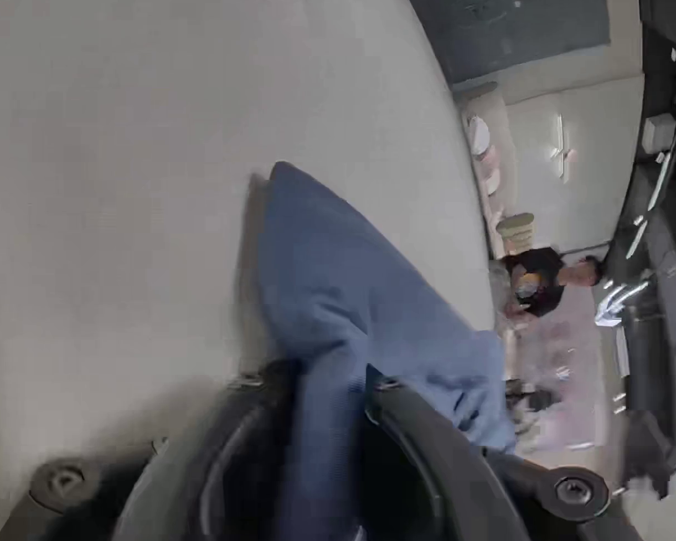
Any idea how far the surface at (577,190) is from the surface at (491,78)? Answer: 231 cm
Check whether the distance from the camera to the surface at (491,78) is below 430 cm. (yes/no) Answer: yes
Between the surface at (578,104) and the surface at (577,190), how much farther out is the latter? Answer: 109 cm
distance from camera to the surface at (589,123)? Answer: 260 cm
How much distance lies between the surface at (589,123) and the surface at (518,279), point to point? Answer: 269 cm
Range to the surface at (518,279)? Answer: 167 cm
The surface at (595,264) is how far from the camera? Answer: 151 cm
